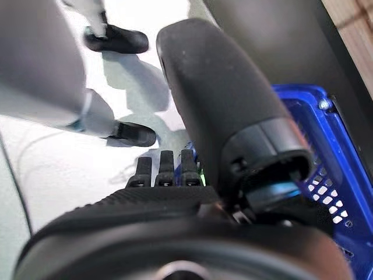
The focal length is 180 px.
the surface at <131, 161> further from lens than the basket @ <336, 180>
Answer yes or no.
yes
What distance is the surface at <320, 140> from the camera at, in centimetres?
30.6 centimetres
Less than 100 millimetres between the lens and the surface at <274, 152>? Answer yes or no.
yes
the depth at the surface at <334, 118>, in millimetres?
286 millimetres
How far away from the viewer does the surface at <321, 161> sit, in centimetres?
32.3 centimetres
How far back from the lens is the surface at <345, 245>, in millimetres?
325 millimetres
